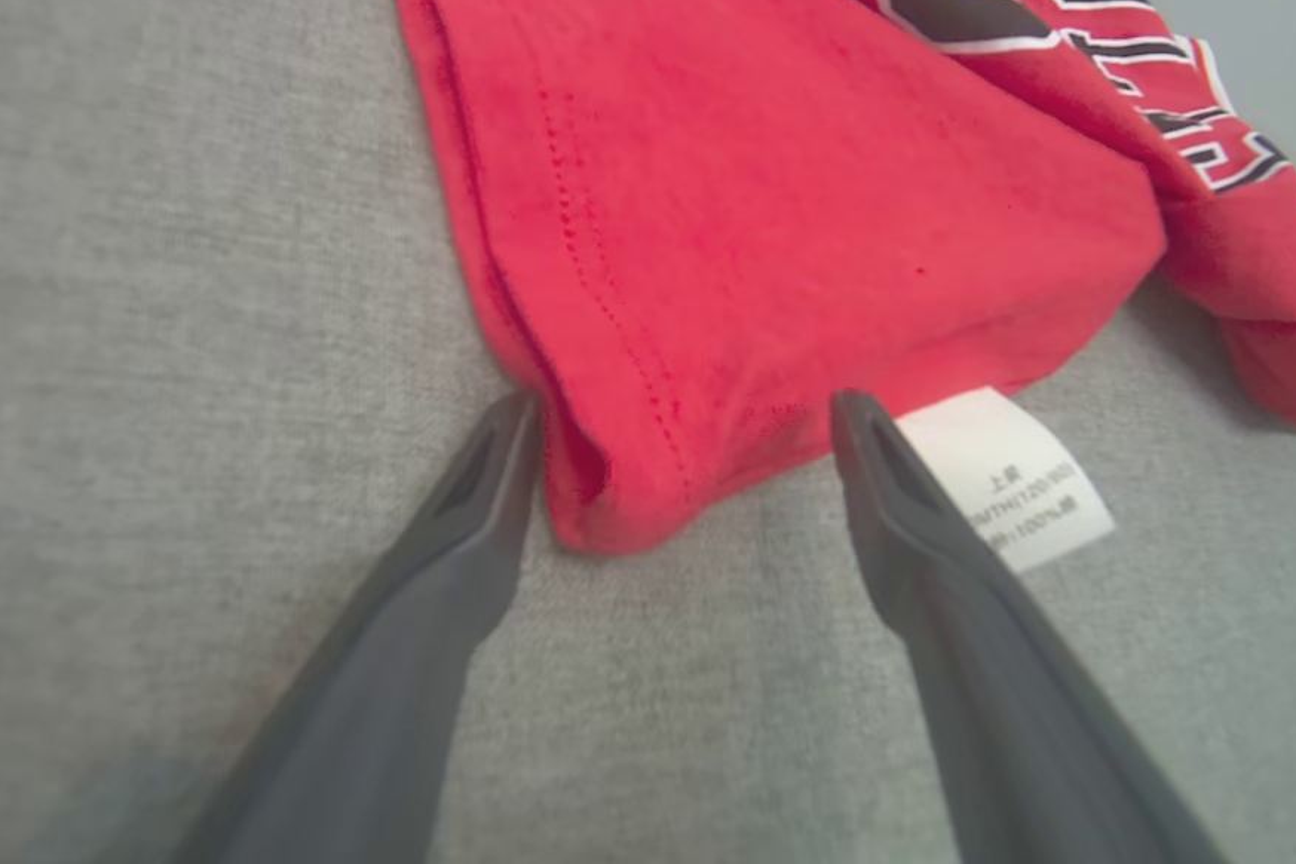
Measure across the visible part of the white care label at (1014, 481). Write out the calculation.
Actual size ~ 3.1 cm
Edges: (951, 398), (1067, 552)
Size in the image = sqrt((1067 - 951)**2 + (552 - 398)**2) = 193 px
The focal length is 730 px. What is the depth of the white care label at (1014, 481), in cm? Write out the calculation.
Distance from the camera = focal length * actual size / size in the image = 730 * 3.1 / 193 = 11.7 cm
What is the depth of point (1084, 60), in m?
0.16
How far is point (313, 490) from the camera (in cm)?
8.0
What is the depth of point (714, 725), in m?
0.09
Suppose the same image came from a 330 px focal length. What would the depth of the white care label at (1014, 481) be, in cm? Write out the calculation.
Distance from the camera = focal length * actual size / size in the image = 330 * 3.1 / 193 = 5.3 cm
